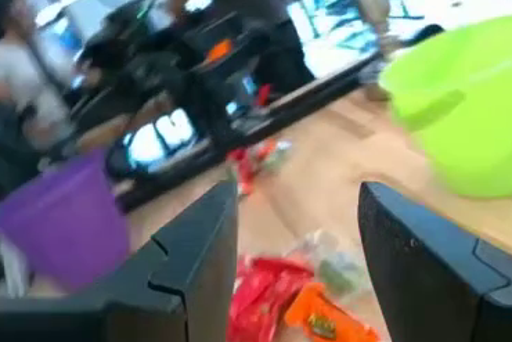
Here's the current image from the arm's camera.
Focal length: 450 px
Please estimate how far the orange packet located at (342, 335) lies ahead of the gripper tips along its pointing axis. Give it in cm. Approximately 13.5 centimetres.
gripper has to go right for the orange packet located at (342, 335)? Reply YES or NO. YES.
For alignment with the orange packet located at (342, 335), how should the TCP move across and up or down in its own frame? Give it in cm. 3.9 centimetres to the right / 17.7 centimetres down.
